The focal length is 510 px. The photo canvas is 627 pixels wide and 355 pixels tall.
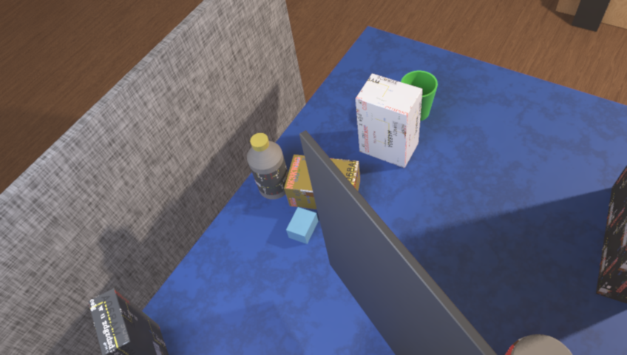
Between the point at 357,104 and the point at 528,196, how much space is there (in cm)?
34.2

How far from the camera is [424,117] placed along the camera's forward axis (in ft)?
3.302

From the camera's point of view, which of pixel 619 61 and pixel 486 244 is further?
pixel 619 61

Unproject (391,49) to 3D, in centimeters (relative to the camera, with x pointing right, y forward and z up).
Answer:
(17.5, 113.9, 28.9)

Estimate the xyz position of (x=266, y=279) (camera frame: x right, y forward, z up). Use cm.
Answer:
(-8.0, 86.6, -17.5)

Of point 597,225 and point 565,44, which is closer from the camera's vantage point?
point 597,225

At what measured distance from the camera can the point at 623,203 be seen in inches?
30.57

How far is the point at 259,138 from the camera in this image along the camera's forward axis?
0.856 m

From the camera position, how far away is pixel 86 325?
1.136m

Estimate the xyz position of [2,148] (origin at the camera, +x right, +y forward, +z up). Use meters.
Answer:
(-1.273, 2.074, 0.120)

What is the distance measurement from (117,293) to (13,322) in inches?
15.68

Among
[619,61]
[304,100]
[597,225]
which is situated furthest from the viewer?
[619,61]

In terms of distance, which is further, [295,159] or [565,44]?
[565,44]

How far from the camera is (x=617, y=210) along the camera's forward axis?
0.803 m

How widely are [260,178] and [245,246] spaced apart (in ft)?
0.411

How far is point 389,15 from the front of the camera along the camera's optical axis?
2231 mm

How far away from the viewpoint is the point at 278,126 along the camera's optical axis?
152.9cm

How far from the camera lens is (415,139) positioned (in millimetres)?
949

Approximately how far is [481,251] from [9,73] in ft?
7.623

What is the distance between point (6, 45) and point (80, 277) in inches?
75.44

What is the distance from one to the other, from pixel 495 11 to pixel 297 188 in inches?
65.94

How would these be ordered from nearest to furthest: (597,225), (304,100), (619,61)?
1. (597,225)
2. (304,100)
3. (619,61)

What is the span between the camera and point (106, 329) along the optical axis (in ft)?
2.211
